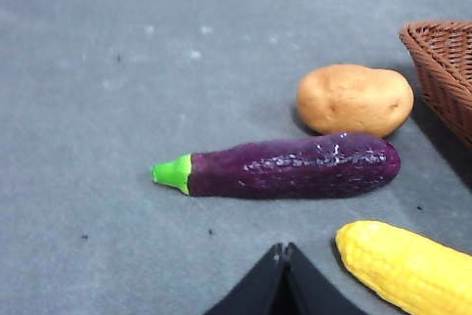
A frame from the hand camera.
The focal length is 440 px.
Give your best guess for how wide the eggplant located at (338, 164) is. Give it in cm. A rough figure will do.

approx. 4 cm

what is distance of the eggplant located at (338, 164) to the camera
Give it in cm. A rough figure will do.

approx. 29 cm

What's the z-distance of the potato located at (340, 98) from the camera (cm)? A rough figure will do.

approx. 34 cm

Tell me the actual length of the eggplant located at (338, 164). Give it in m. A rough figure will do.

approx. 0.16 m

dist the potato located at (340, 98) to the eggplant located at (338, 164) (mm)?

approx. 71 mm

